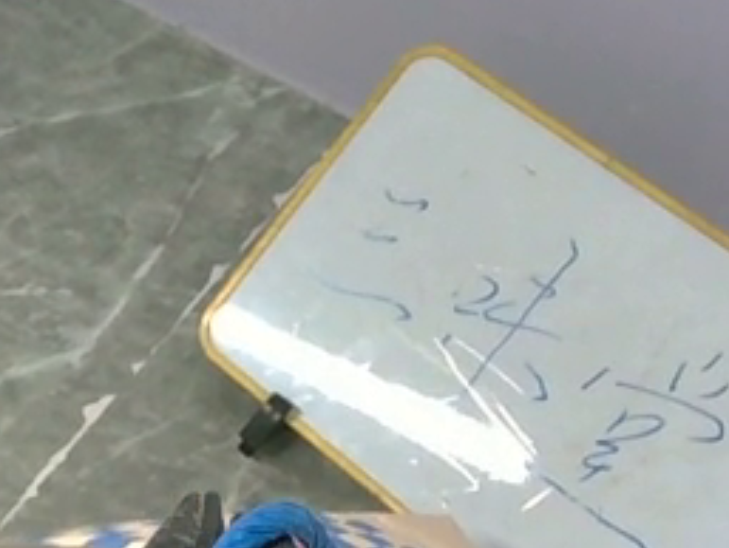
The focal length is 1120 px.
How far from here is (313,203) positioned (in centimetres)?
61.8

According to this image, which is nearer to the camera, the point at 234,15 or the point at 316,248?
the point at 316,248

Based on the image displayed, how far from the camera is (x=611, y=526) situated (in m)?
0.55

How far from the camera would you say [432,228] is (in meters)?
0.60

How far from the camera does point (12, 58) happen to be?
767 mm

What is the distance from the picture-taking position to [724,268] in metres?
0.57

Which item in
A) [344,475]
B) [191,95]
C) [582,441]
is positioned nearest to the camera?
[582,441]

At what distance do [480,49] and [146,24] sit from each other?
25.4 cm

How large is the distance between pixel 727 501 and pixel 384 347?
186 millimetres

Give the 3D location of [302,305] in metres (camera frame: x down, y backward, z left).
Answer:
(0.018, -0.605, 0.035)

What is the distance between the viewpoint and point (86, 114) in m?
0.74

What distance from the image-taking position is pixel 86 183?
2.324 ft

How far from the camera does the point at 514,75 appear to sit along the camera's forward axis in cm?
69.9

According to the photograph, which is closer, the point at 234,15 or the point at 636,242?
the point at 636,242

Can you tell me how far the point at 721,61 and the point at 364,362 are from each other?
0.821ft

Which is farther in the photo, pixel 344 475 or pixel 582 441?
pixel 344 475

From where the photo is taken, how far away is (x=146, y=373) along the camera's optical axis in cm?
62.9

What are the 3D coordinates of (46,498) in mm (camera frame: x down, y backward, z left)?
(118, -572, 169)

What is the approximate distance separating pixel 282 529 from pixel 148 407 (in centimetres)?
49.8

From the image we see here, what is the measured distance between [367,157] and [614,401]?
18.4 cm

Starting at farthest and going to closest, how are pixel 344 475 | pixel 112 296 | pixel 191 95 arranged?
pixel 191 95, pixel 112 296, pixel 344 475

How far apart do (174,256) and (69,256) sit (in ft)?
0.21

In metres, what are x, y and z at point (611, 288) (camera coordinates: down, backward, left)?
(0.008, -0.578, -0.124)
